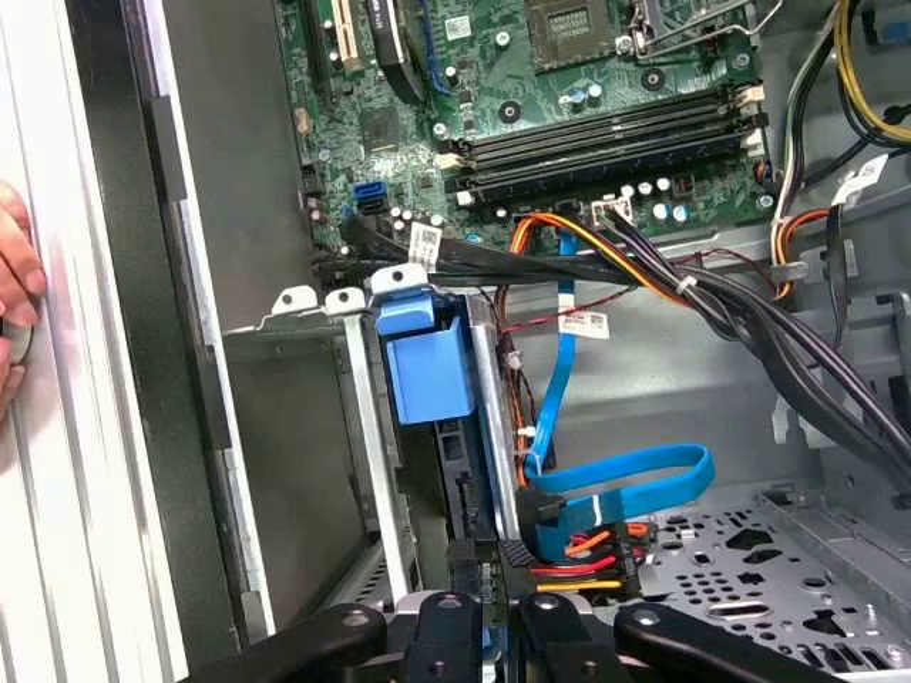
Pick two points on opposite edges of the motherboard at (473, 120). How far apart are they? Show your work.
True size ≈ 24.5 cm
Edges: (296, 127), (760, 110)
Apparent size = √((760 - 296)² + (127 - 110)²) = 464 px
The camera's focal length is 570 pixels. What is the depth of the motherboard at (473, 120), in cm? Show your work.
Depth = focal length × true size / apparent size = 570 × 24.5 / 464 = 30.1 cm
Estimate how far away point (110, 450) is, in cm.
37.1
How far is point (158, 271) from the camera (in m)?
0.17
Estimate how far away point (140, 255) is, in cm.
16.6
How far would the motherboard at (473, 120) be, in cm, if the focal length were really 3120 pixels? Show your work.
Depth = focal length × true size / apparent size = 3120 × 24.5 / 464 = 164.7 cm
